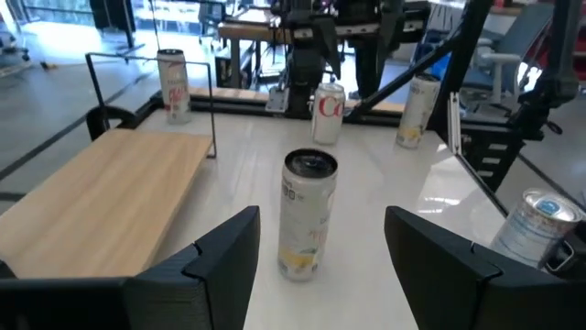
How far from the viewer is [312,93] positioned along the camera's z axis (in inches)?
28.69

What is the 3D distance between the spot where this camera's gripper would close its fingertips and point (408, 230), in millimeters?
32

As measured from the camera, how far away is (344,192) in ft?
1.753

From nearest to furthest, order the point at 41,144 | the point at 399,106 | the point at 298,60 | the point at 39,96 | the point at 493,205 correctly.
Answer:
the point at 493,205 → the point at 298,60 → the point at 399,106 → the point at 41,144 → the point at 39,96

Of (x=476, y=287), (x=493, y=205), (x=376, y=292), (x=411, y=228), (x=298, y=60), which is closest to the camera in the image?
(x=476, y=287)

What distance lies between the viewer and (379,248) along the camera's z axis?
435 millimetres

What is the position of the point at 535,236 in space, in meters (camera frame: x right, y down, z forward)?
(0.255, 0.074, 0.312)

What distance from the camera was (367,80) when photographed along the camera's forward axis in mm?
463

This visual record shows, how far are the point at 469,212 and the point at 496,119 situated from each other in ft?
1.605

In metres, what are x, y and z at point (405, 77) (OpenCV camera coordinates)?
(0.262, -0.216, 0.708)

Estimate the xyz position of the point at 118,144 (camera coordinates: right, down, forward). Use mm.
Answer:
(-306, -40, 508)

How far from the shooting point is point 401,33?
45.5 cm

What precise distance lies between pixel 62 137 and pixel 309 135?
2.330 m

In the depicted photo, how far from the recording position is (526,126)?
2.625 ft

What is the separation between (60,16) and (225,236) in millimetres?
5237

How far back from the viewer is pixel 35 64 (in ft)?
10.655

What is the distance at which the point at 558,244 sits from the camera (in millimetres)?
309

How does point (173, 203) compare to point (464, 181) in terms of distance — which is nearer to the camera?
point (173, 203)

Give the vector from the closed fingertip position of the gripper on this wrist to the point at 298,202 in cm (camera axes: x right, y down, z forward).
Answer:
(-0.8, 1.5, 18.5)

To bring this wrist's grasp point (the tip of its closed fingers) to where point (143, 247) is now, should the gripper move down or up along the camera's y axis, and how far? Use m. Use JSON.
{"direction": "down", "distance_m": 0.071}

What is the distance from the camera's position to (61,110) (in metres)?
2.479

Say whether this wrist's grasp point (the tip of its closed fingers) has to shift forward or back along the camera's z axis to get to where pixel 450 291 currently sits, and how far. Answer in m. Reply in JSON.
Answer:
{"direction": "back", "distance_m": 0.041}

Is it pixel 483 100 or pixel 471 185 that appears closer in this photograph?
pixel 471 185

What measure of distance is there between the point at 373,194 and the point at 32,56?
4300mm

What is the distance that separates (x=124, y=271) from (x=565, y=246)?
553 millimetres

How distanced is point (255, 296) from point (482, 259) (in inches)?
13.09

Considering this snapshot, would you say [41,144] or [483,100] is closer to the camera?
[41,144]
